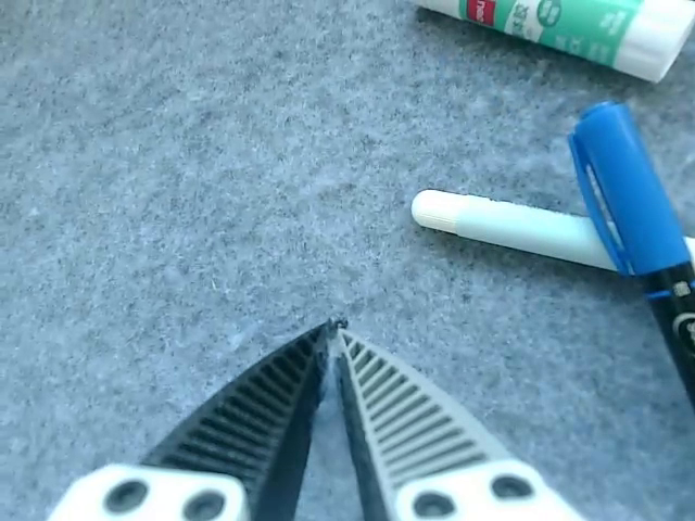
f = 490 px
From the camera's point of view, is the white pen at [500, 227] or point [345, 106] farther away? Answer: point [345, 106]
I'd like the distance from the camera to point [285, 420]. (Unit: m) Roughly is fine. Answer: 0.10
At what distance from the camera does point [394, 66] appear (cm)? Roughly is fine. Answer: 17
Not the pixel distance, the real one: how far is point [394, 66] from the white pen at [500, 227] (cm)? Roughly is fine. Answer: 7
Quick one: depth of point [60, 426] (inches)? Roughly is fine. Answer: 7
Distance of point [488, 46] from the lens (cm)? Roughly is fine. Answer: 16
